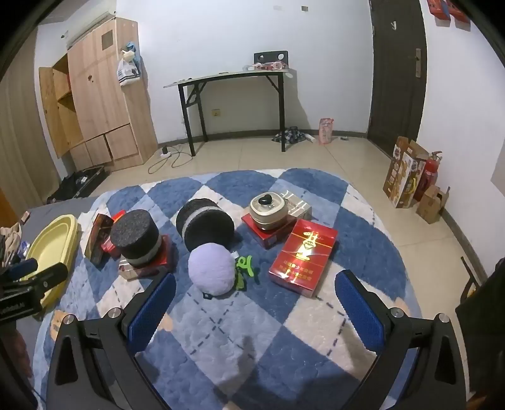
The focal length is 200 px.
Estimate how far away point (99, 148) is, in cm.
148.3
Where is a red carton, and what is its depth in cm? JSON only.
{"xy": [297, 269], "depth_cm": 21.3}
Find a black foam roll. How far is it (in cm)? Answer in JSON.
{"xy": [202, 222], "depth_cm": 23.2}
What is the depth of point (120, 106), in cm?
126.3
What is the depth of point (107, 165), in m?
1.646
